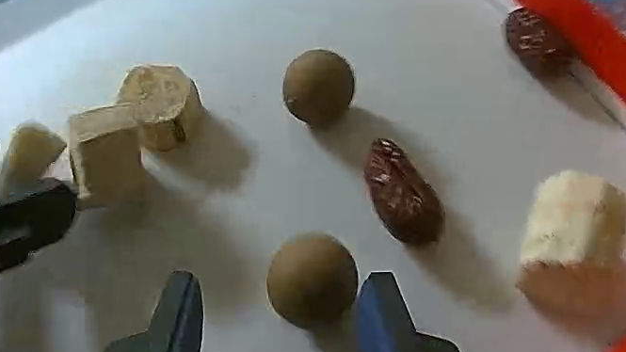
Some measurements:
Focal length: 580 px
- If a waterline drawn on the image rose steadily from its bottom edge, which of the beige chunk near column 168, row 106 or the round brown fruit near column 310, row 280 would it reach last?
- the beige chunk
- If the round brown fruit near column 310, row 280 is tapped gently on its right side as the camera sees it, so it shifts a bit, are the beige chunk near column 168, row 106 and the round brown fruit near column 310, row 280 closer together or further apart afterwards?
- closer together
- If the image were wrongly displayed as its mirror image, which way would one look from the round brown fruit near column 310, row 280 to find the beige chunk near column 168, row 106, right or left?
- right
